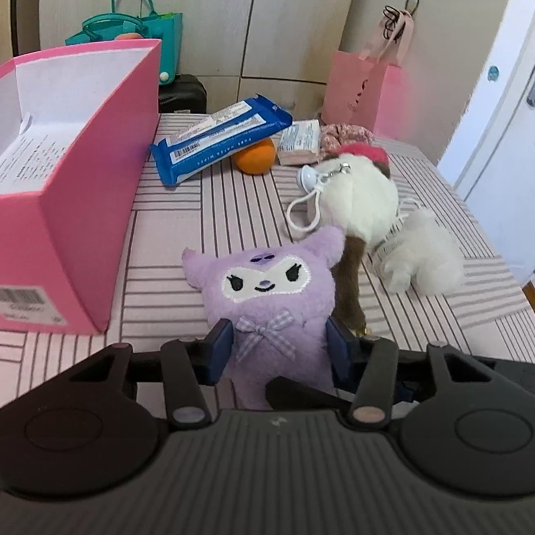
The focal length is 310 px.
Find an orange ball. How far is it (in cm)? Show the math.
Location: (257, 158)
Endpoints: (238, 168), (275, 150)
Apparent size = √((275 - 238)² + (168 - 150)²) = 41 px
Real size ≈ 3.9 cm
Depth = focal length · real size / apparent size = 310 · 3.9 / 41 = 29.5 cm
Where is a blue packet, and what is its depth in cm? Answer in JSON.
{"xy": [248, 121], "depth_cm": 26.7}
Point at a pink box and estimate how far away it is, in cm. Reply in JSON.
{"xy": [47, 140], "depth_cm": 27.9}
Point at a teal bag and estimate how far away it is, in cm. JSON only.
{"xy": [104, 26], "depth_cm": 52.8}
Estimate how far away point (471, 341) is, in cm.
21.5
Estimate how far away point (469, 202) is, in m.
0.707
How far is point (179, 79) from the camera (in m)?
0.786
